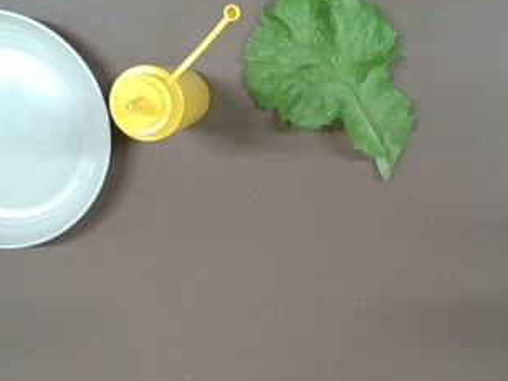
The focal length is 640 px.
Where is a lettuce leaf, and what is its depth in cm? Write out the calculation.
Location: (321, 45)
Edge pixels: (258, 23), (411, 110)
Size in pixels = √((411 − 258)² + (110 − 23)²) = 176 px
Real size ≈ 14.2 cm
Distance from the camera = focal length × real size ÷ size in pixels = 640 × 14.2 ÷ 176 = 51.6 cm
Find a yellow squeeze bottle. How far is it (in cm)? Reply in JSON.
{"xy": [156, 100], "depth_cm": 38.8}
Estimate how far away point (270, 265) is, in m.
0.56
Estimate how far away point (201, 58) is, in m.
0.53
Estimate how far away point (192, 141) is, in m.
0.55
